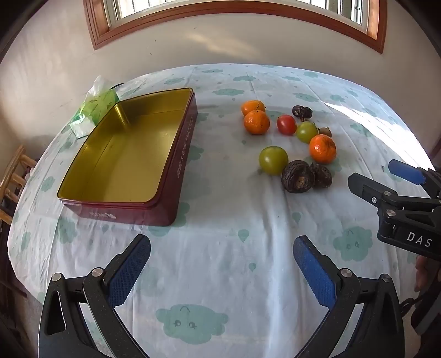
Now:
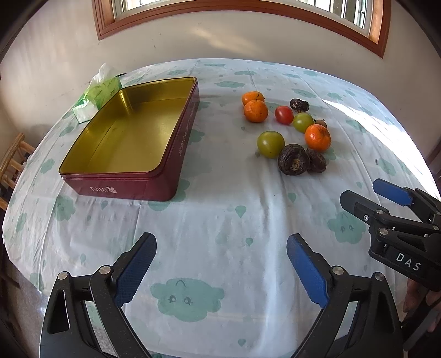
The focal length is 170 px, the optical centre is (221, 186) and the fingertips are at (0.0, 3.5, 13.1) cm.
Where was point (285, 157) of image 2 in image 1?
[289, 175]
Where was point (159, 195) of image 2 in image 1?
[159, 221]
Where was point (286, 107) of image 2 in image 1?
[289, 116]
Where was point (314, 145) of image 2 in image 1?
[319, 157]
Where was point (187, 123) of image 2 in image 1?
[185, 140]
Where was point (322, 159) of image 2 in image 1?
[327, 173]
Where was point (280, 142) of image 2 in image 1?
[283, 158]
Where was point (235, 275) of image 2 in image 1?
[238, 301]
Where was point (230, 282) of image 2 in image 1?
[232, 307]
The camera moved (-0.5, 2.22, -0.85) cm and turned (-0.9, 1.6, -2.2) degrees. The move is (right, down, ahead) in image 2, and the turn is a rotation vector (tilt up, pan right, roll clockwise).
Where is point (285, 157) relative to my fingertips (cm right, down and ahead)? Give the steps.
In image 1: (289, 175)
Lens distortion: too large to triangulate
Estimated depth ~ 18.5 cm
Right of the camera ~ 7.5 cm
Down from the camera ~ -3.4 cm
Offset = (right, down, depth) - fingertips = (7.5, -3.4, 18.5) - (0.0, 3.5, 13.1) = (7.5, -6.9, 5.4) cm
Is that point where the fingertips would close? no
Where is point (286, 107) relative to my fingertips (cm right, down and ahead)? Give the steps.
In image 1: (289, 116)
Lens distortion: too large to triangulate
Estimated depth ~ 24.6 cm
Right of the camera ~ 10.9 cm
Down from the camera ~ -13.1 cm
Offset = (right, down, depth) - fingertips = (10.9, -13.1, 24.6) - (0.0, 3.5, 13.1) = (10.9, -16.6, 11.5) cm
Is that point where the fingertips would close? no
